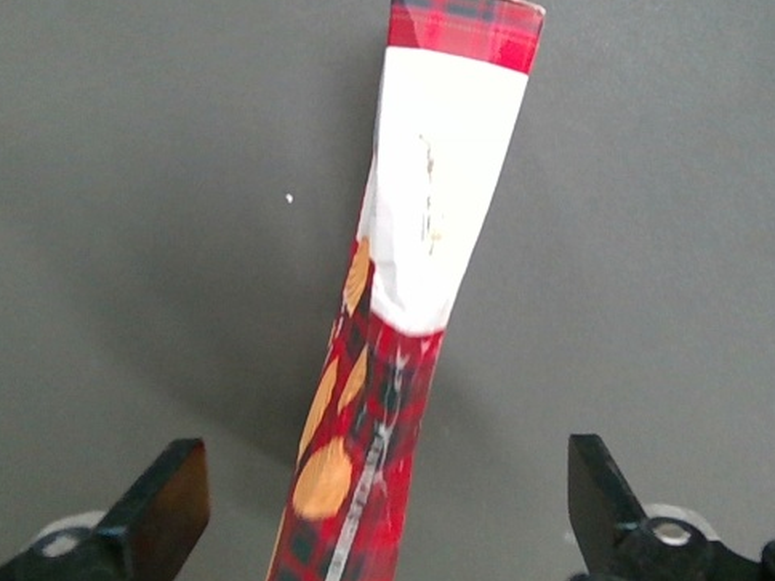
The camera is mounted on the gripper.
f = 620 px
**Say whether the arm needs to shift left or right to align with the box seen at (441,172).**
Right.

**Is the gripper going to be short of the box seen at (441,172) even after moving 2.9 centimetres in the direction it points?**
No.

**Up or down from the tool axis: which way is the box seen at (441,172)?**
Up.

